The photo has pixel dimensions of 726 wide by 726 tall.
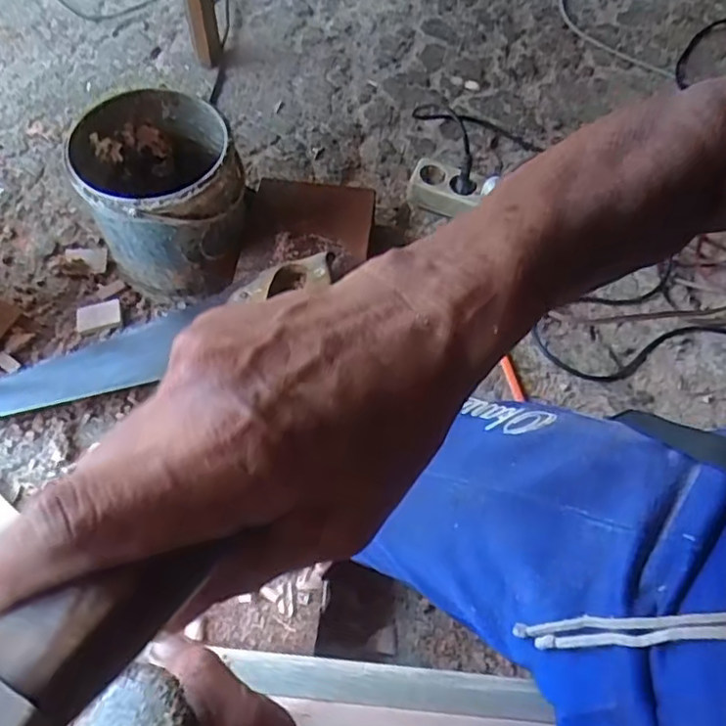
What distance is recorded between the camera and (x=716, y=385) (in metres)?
0.789

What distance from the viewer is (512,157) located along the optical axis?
958 mm

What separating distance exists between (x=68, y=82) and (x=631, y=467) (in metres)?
0.980

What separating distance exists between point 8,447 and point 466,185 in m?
0.651

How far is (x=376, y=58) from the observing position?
1042mm

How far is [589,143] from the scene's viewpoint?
274 mm

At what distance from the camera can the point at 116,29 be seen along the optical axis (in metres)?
1.046

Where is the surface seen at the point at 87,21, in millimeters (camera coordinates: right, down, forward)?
(-456, -566, 1058)

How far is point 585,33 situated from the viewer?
1.134 meters

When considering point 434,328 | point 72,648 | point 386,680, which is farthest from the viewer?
point 386,680

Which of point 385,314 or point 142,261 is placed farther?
point 142,261

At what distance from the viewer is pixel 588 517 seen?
444mm

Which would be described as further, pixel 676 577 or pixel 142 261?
pixel 142 261

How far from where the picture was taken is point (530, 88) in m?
1.039

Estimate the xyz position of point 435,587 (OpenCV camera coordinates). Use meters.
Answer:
(0.058, 0.177, 0.505)

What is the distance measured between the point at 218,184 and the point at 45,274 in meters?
0.303

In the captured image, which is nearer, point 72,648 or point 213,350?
point 72,648

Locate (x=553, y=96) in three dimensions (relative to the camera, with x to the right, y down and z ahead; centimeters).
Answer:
(30.5, -42.8, 102.7)

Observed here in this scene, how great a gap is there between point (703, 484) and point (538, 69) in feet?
2.798

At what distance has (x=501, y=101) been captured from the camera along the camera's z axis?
3.319 ft

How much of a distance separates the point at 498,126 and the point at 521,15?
0.308 metres

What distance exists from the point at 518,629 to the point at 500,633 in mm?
26

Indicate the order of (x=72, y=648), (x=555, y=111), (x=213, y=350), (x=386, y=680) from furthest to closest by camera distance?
1. (x=555, y=111)
2. (x=386, y=680)
3. (x=213, y=350)
4. (x=72, y=648)
